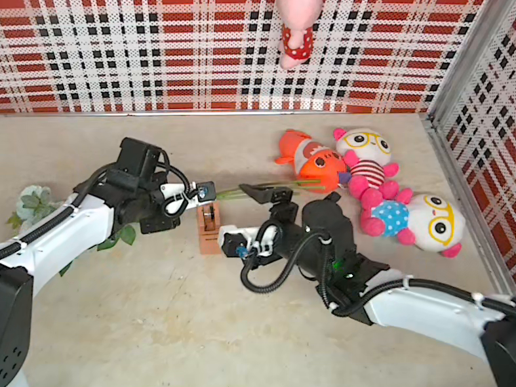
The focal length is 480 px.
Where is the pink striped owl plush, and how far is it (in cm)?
(367, 153), 106.3 cm
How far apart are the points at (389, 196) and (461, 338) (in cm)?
53.6
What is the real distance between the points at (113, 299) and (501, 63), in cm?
95.1
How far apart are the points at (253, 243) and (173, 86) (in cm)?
63.3
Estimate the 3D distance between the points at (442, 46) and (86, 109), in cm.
89.3
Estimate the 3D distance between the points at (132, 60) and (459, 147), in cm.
83.8
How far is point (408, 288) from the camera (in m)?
0.586
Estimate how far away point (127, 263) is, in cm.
97.8
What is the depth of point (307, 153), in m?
1.042
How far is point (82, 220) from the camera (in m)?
0.600
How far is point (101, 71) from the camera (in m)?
1.189
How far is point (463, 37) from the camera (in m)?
1.099
